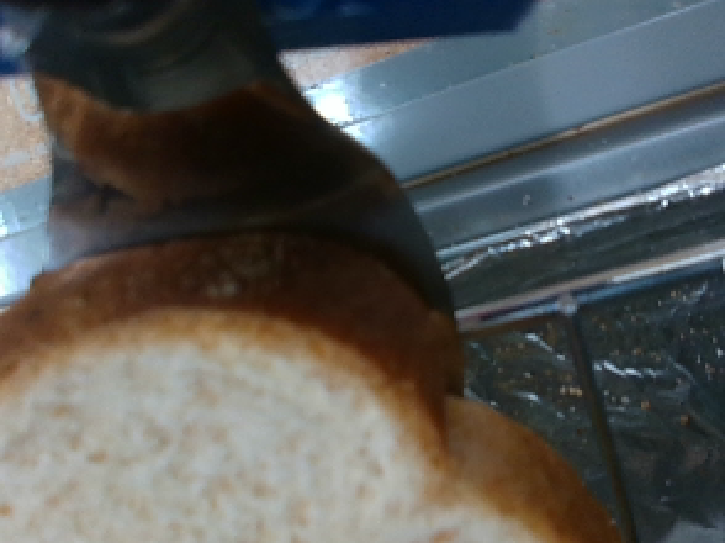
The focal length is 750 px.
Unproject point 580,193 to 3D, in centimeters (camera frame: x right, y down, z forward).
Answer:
(3.7, -1.3, 12.8)

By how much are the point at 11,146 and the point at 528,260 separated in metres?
0.106

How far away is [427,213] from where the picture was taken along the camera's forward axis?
13.4cm

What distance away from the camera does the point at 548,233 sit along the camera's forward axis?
130mm

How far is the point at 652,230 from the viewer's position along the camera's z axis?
0.422 feet

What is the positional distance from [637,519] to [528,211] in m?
0.083

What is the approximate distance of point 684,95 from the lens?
0.132m

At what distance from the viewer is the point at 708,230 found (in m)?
0.130

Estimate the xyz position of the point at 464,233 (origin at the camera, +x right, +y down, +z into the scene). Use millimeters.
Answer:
(18, -7, 133)

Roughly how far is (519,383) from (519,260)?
3.7 cm

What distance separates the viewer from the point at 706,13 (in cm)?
13.0

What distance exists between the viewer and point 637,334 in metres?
0.152

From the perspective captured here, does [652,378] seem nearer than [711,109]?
No

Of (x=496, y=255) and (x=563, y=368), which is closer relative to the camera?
(x=496, y=255)

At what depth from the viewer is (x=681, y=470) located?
6.42 inches

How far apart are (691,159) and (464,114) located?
3.9 centimetres

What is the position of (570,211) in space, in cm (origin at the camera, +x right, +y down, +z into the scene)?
(3.6, -1.0, 12.9)

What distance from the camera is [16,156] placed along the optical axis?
15.5 cm

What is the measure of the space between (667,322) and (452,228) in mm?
51

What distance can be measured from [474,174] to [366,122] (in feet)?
0.076
